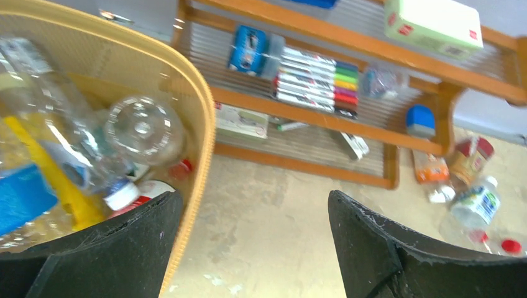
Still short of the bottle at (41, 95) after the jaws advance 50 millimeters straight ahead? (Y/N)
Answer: Y
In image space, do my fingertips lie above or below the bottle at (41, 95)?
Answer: below
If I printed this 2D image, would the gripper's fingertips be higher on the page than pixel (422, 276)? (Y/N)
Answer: Y
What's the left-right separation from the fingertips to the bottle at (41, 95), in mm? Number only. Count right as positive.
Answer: -195
